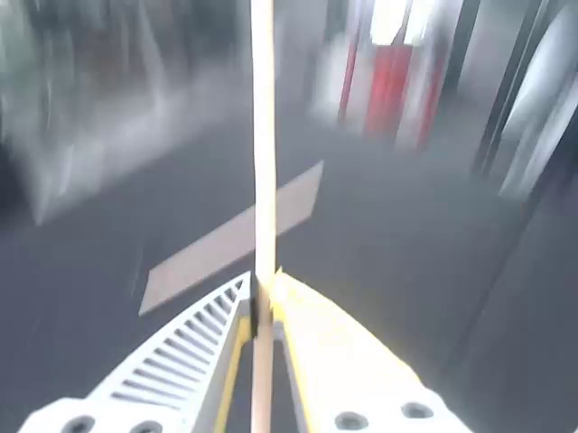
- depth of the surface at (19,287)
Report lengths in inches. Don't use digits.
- Thirteen inches
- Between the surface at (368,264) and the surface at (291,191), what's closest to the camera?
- The surface at (368,264)
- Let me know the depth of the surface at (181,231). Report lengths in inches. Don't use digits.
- Fifteen inches
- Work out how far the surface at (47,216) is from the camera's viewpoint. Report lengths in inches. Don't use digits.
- Fifteen inches
